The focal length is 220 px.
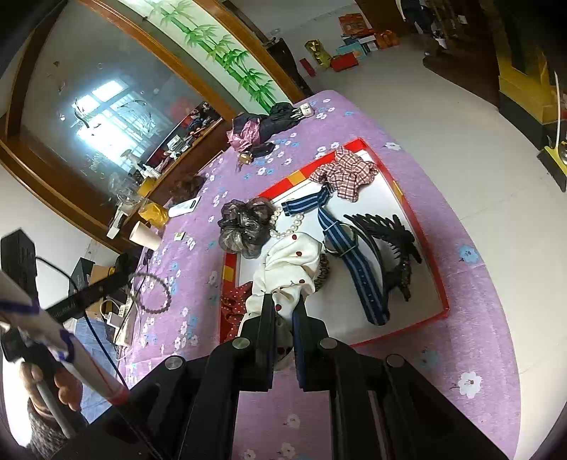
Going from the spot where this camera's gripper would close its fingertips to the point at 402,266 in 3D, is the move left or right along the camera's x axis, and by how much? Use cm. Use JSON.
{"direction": "right", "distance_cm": 10.4}

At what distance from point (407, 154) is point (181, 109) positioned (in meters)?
0.999

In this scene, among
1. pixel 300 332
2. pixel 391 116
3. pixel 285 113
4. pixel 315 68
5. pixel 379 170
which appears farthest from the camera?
pixel 315 68

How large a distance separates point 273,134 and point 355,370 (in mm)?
595

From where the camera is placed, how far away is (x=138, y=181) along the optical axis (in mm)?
976

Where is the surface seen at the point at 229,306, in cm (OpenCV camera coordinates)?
(-6.6, 8.3, 27.3)

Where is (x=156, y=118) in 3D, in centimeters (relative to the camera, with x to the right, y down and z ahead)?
(-62.1, -63.4, 82.8)

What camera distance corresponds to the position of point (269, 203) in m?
0.362

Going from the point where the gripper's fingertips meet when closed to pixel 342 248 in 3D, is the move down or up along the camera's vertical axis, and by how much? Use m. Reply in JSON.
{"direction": "up", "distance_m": 0.032}

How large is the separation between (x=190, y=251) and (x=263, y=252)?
0.253 meters

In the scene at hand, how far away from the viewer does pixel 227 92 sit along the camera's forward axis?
742 mm

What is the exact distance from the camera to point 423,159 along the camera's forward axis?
1.045 metres

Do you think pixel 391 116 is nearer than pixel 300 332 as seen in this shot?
No

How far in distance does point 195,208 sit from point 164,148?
641mm

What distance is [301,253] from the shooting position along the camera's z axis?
0.134 metres

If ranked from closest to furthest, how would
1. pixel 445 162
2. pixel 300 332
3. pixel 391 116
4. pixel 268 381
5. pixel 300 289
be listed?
pixel 268 381, pixel 300 332, pixel 300 289, pixel 445 162, pixel 391 116

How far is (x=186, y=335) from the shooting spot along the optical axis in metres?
0.356

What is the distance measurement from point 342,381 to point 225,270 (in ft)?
0.957

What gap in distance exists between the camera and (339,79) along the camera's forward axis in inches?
88.89

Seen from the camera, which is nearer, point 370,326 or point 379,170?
point 370,326

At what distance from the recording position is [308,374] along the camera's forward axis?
66 millimetres

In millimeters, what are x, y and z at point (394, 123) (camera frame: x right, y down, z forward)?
(878, -926, 1317)

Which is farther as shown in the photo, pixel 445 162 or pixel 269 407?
pixel 445 162

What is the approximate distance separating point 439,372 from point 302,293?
0.153 meters

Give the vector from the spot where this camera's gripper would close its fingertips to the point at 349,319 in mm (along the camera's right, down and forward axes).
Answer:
(69, 40, 75)

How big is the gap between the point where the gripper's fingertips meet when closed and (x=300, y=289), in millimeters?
18

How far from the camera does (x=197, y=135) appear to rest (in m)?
0.774
